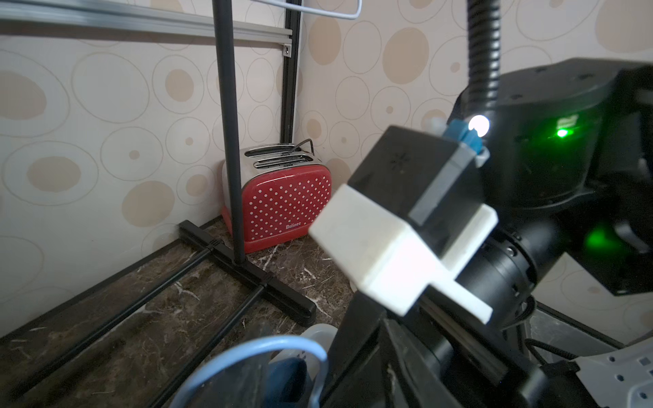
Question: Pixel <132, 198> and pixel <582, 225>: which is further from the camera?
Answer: pixel <132, 198>

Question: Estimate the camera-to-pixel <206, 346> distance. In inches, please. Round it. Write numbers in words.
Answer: fifteen inches

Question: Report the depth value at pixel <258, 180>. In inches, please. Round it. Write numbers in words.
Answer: nineteen inches

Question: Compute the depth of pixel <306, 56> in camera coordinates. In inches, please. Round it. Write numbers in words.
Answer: twenty-six inches

